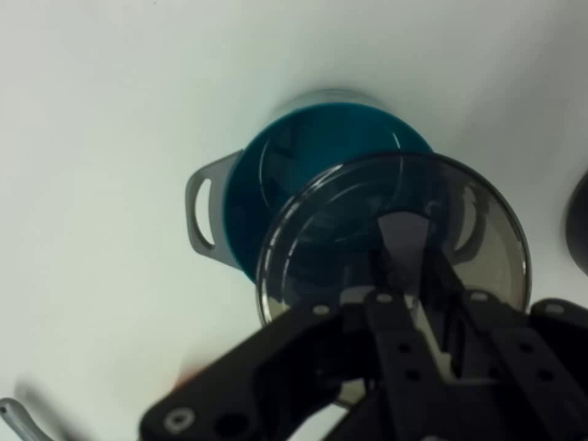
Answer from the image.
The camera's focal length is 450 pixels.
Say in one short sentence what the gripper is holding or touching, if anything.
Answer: The gripper is holding a clear round lid by its handle.
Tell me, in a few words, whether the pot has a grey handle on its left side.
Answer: Yes, it does.
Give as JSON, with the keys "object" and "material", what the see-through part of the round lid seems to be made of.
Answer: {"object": "lid", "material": "glass"}
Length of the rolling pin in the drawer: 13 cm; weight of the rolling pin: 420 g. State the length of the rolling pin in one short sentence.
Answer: The rolling pin is 13 cm long.
what is the distance from camera to the blue pot located at (x=306, y=141) minus the distance to the lid located at (x=343, y=223)
Answer: 0.105 m
How far does the spot at (x=337, y=252) lie from the point of view of this shot?
Answer: 0.181 m
